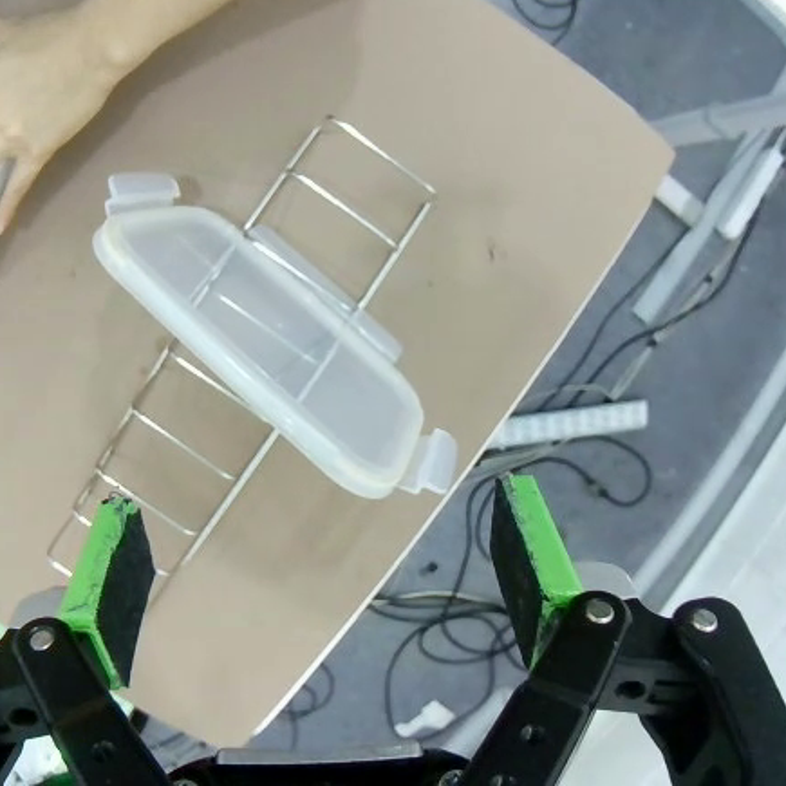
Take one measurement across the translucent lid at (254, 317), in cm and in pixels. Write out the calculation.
Real size ≈ 19.6 cm
Opposite edges: (139, 208), (409, 465)
Size in pixels = √((409 - 139)² + (465 - 208)²) = 373 px
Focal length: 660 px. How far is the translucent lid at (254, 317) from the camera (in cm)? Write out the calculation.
Depth = focal length × real size / size in pixels = 660 × 19.6 / 373 = 34.7 cm
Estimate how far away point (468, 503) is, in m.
1.47
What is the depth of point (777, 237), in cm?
140.0
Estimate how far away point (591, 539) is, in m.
1.50
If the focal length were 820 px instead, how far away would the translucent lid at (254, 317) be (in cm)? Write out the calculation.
Depth = focal length × real size / size in pixels = 820 × 19.6 / 373 = 43.1 cm
